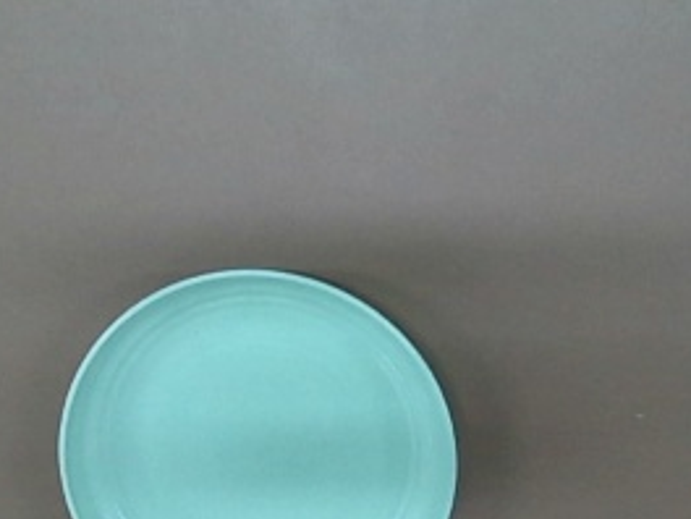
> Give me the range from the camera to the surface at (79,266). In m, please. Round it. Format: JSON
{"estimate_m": 0.50}
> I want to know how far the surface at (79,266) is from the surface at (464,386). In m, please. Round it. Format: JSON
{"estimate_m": 0.20}
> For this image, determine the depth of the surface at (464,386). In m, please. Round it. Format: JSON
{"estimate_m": 0.51}
